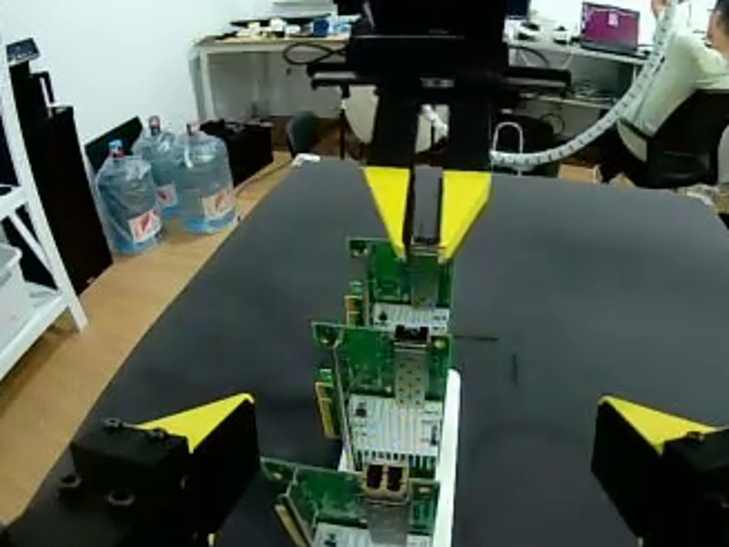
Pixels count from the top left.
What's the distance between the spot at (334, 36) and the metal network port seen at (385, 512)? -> About 2.61m
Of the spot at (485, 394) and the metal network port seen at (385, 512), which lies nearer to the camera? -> The metal network port seen at (385, 512)
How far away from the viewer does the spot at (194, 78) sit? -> About 2.58m
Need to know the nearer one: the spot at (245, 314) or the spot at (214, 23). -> The spot at (245, 314)
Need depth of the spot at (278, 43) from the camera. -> About 2.31m
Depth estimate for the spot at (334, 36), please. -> About 2.35m
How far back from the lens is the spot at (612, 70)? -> About 2.32m
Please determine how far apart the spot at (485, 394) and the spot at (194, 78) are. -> About 2.81m
